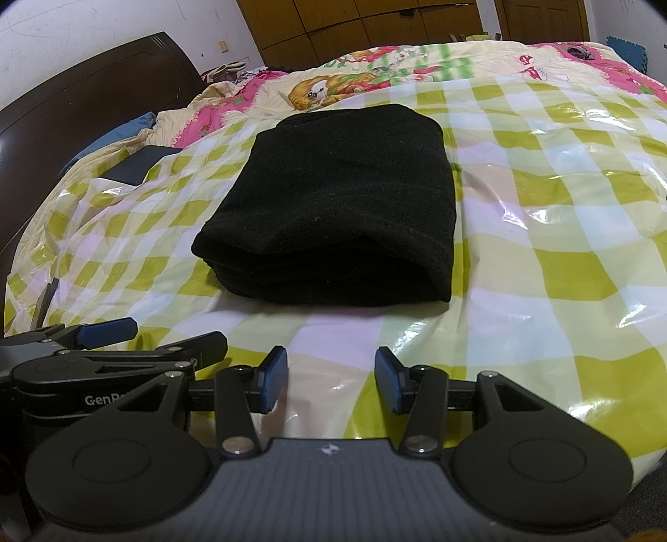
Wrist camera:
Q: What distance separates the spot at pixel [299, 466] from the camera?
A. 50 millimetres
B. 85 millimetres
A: A
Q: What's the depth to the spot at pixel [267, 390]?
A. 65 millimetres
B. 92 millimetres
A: B
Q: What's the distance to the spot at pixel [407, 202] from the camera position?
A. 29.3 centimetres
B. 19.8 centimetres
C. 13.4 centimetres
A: B
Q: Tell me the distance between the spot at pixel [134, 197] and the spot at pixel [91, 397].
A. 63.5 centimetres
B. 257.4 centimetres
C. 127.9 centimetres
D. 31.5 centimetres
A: A
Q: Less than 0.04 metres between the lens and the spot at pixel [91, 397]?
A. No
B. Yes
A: A
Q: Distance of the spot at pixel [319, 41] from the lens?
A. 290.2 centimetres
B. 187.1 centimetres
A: B
